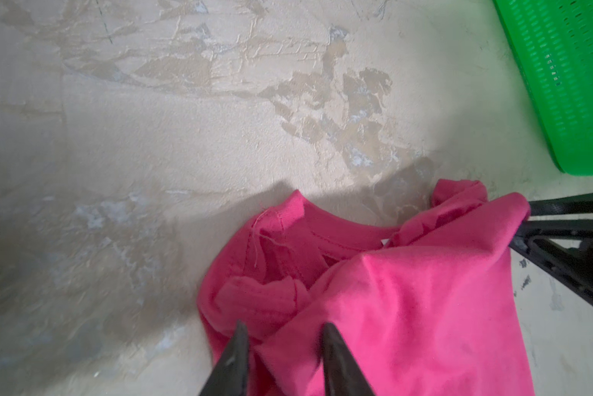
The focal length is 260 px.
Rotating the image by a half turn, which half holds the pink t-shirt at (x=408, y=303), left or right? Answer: Left.
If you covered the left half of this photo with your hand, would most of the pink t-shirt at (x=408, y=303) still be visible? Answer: Yes.
